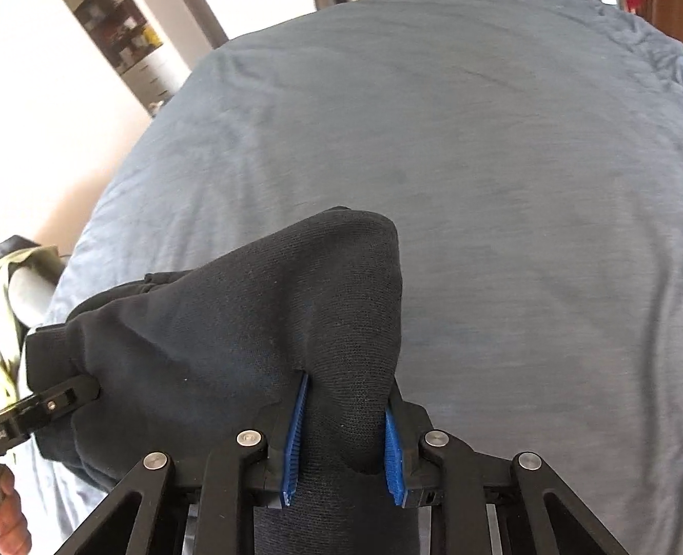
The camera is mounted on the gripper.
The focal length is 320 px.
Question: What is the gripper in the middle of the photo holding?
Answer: A piece of dark fabric

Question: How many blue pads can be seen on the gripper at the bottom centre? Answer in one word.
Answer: Two

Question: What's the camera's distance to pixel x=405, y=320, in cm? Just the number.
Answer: 23.2

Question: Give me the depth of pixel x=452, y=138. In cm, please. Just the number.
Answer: 31.3

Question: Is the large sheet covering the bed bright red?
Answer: No, the sheet is greyish blue.

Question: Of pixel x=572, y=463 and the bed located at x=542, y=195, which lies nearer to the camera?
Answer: pixel x=572, y=463

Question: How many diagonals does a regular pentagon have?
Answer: A regular pentagon has five diagonals.

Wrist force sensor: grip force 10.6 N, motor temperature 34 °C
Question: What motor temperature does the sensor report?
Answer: 34 °C

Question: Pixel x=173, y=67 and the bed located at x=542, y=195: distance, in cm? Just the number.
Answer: 344.5

